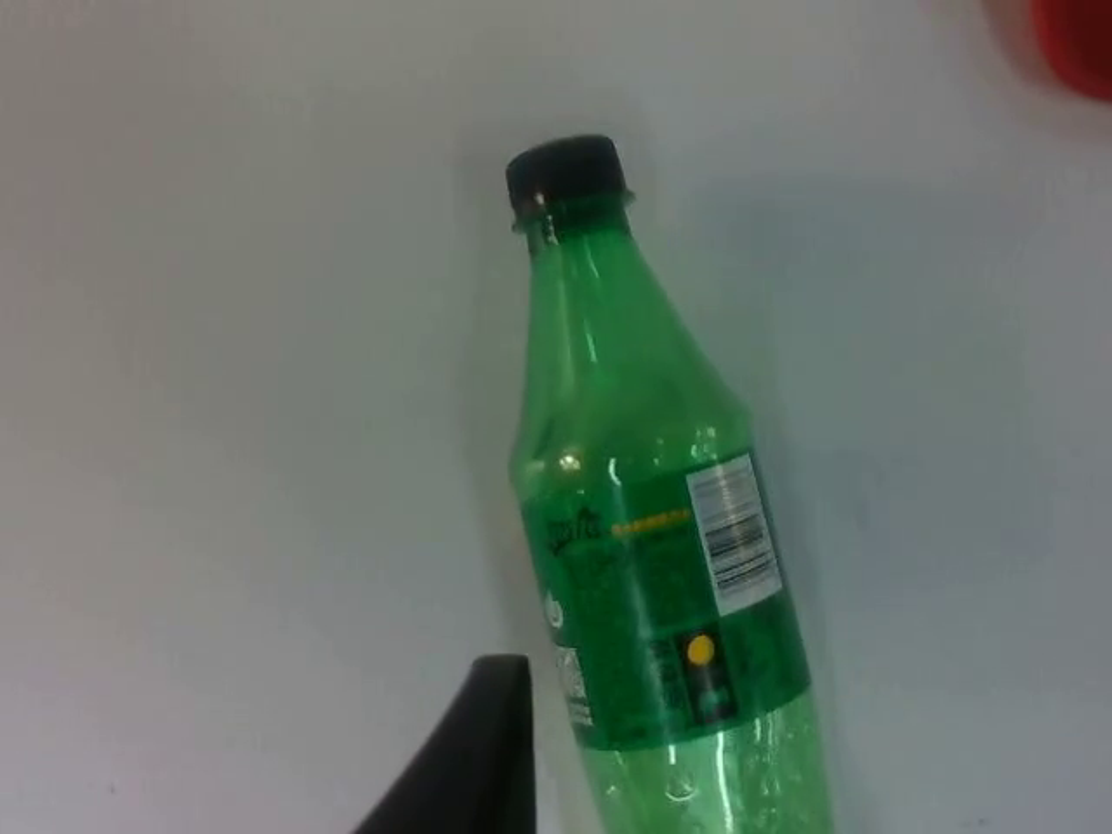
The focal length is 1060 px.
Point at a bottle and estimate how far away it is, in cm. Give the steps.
Pixel: (666, 603)
Opposite edges: (524, 525), (757, 471)
Span in pixels = sqrt((757 - 524)^2 + (525 - 471)^2) = 239 px
Real span ≈ 5.8 cm
Distance = focal length * real span / span in pixels = 1060 * 5.8 / 239 = 25.7 cm
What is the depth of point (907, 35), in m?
0.323
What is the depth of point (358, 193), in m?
0.292
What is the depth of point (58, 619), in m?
0.274
